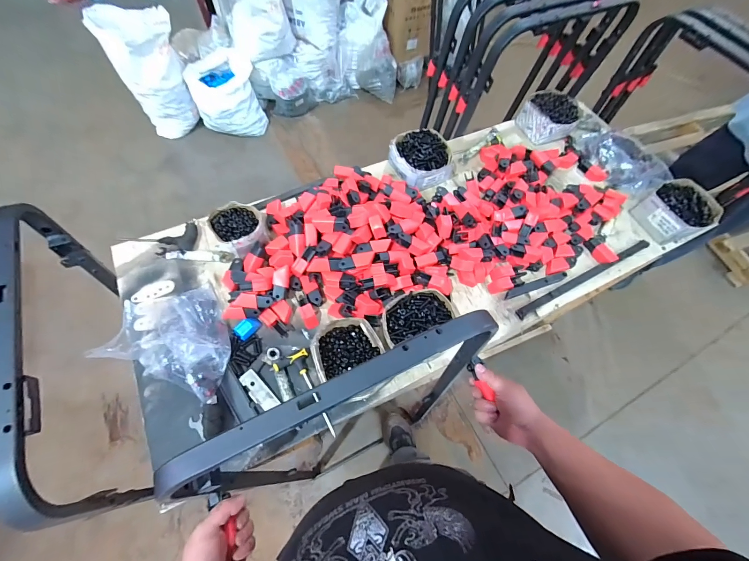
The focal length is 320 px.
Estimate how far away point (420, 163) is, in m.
0.89
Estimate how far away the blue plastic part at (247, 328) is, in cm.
70.8
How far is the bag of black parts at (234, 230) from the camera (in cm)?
78.4
